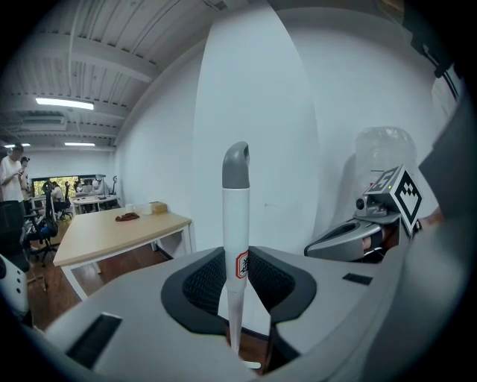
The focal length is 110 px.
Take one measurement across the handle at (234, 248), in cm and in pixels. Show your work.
True size ≈ 2.3 cm
Endpoints: (223, 248), (248, 248)
Size in the image = 248 - 223 = 25 px
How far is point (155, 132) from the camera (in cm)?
116.5
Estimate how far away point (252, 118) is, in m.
0.365
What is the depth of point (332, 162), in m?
0.289
